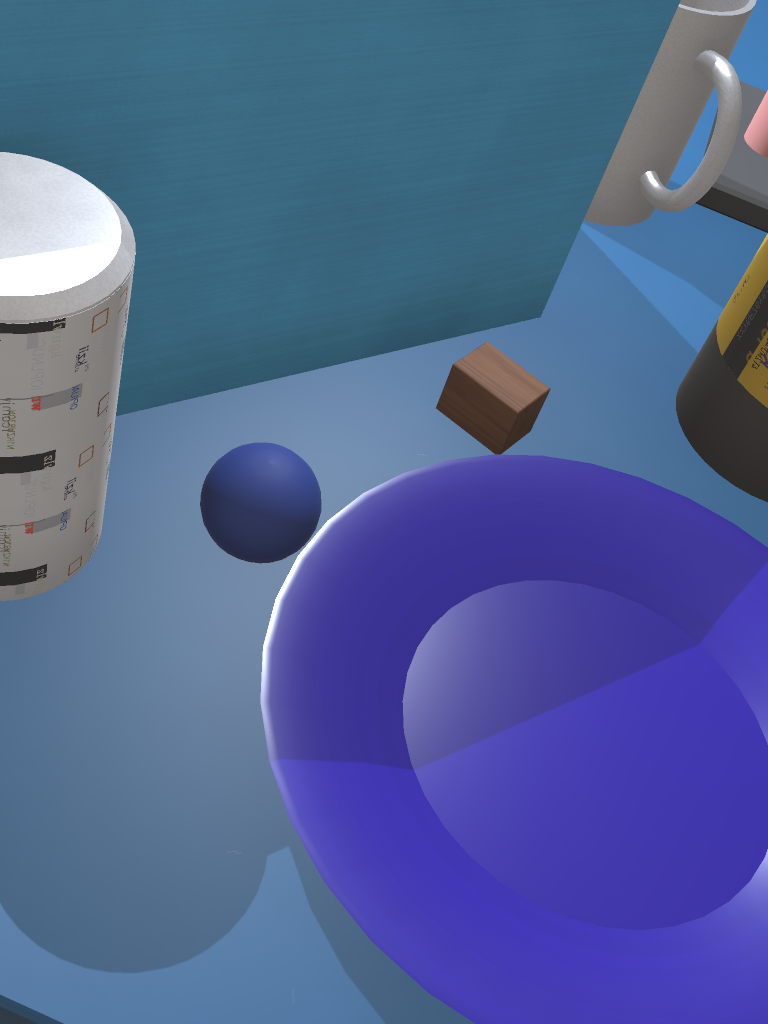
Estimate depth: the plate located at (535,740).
39.6 centimetres
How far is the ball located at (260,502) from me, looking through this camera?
39.1 centimetres
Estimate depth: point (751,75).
75.6 centimetres
